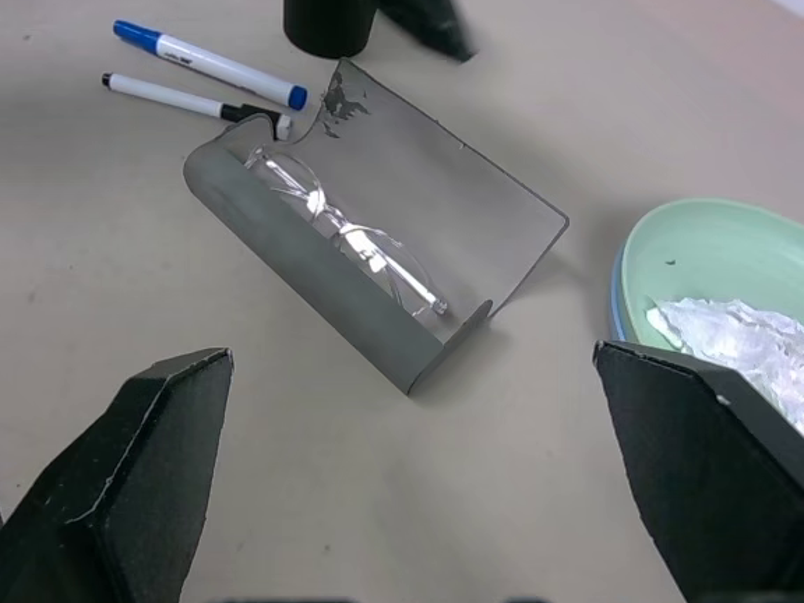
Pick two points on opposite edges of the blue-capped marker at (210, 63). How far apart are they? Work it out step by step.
Real size ≈ 12.5 cm
Endpoints: (113, 26), (306, 101)
Size in the image = √((306 − 113)² + (101 − 26)²) = 207 px
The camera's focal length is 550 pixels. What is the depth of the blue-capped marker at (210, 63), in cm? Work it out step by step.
Distance = focal length × real size ÷ size in the image = 550 × 12.5 ÷ 207 = 33.2 cm
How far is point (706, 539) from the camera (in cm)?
7.1
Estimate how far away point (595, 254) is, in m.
0.296
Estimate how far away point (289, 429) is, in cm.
21.7
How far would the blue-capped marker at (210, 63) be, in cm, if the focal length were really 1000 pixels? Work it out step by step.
Distance = focal length × real size ÷ size in the image = 1000 × 12.5 ÷ 207 = 60.4 cm
